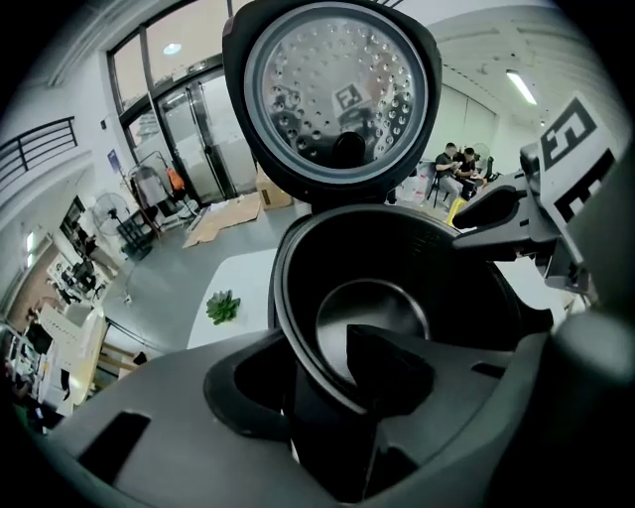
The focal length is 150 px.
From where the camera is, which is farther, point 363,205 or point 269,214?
point 269,214

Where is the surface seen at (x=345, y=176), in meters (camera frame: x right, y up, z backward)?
(0.039, 0.111, -0.199)

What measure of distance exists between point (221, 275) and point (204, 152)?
3019 millimetres

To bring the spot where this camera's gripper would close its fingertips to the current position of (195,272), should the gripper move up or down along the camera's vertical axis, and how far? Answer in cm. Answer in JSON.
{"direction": "down", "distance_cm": 17.8}

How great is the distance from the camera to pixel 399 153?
183mm

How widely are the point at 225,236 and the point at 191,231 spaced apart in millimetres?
921

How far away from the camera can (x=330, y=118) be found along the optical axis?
0.14m

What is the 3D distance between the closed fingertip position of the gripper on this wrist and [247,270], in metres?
0.35

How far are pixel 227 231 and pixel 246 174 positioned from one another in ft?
4.30

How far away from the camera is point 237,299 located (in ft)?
0.92

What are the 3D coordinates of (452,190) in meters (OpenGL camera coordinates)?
(2.305, 1.071, -1.944)

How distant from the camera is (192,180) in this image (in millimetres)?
2249

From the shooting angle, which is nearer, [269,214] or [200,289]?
[200,289]

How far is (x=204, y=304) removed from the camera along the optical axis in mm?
322

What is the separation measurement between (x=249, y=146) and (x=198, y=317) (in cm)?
37.8

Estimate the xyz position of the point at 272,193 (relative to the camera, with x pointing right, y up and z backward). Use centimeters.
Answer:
(-68.6, 88.8, -209.9)

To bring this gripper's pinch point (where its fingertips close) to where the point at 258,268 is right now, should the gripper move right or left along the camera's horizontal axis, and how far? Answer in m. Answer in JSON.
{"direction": "left", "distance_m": 0.173}

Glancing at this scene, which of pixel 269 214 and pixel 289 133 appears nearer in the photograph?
pixel 289 133

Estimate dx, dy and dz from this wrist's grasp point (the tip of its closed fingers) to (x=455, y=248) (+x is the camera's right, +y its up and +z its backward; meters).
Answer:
(0.175, 0.060, -0.048)

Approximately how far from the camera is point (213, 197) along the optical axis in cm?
261.0

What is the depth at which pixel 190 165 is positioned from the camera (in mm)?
2049

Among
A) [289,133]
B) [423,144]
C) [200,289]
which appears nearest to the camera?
[289,133]

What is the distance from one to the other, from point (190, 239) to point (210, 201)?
1102mm

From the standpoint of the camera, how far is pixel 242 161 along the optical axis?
2.33 metres

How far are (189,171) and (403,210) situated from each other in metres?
3.56

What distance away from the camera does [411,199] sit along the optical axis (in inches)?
89.55

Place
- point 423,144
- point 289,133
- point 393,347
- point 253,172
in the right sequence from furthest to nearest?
point 253,172 → point 423,144 → point 289,133 → point 393,347
